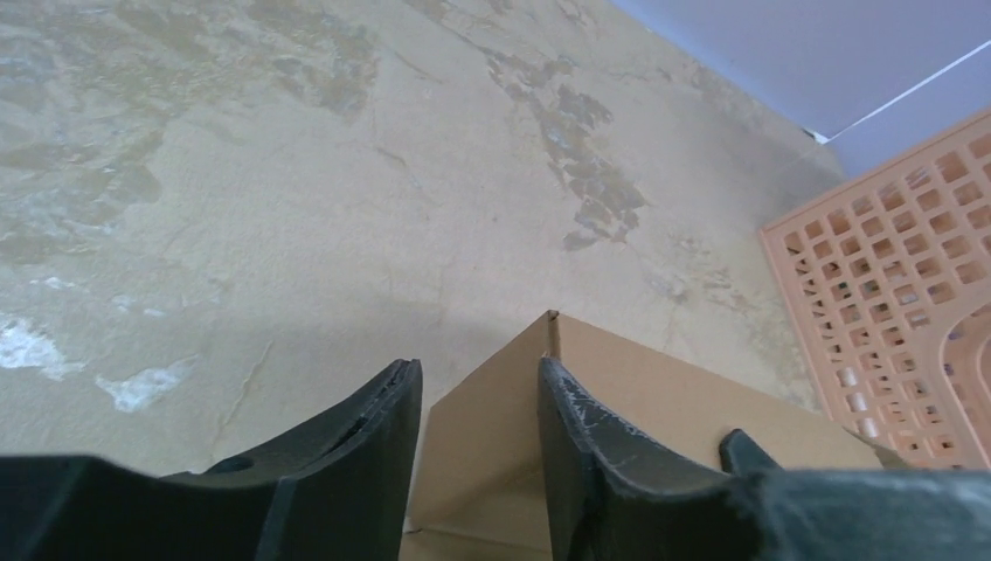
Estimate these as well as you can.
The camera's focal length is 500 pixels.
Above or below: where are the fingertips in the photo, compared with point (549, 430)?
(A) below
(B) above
(B) above

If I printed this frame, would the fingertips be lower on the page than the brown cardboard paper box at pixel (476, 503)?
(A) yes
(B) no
(B) no

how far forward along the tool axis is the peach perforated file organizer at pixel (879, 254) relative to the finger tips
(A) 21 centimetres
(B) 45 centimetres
(A) 21 centimetres

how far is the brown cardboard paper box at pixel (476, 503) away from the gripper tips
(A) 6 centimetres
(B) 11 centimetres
(A) 6 centimetres

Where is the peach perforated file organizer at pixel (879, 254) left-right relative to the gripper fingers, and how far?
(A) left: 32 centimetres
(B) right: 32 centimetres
(B) right: 32 centimetres

